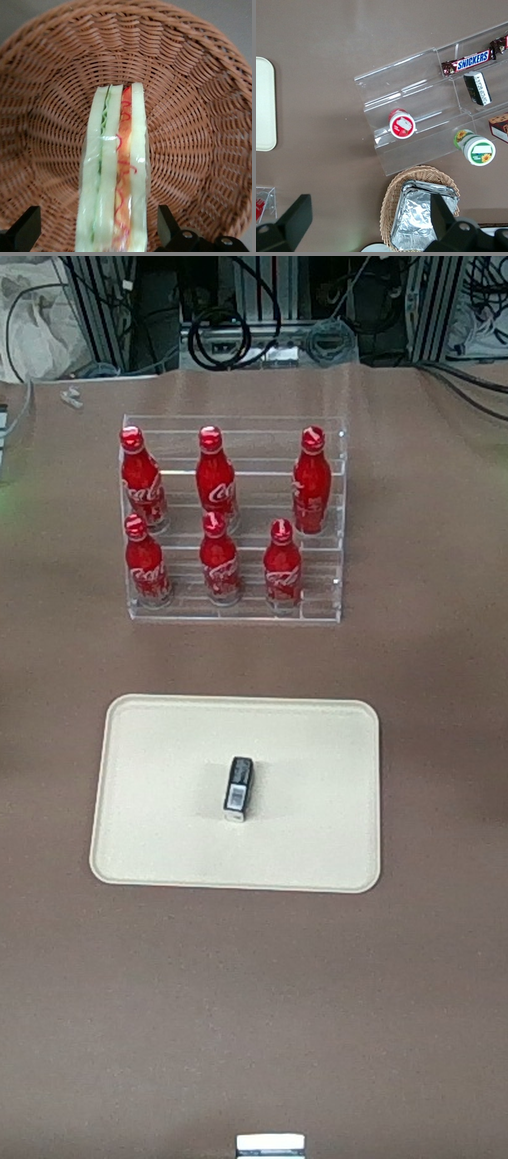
distance from camera to the spot at (480,207)? A rough figure will do.
Answer:
0.67 m
Guess how far the spot at (270,158) is from the lens. A rough figure will do.
Answer:
0.62 m
In three-dimensional space, how far apart are the spot at (403,82) and the spot at (346,111)? A rough figure will do.
Answer:
0.18 m
In this picture, how far from the camera is the spot at (349,153)? A rough figure will do.
Answer:
0.62 m
how far away is the spot at (346,122) from the camera in this shot
A rough figure will do.
Answer:
0.60 m
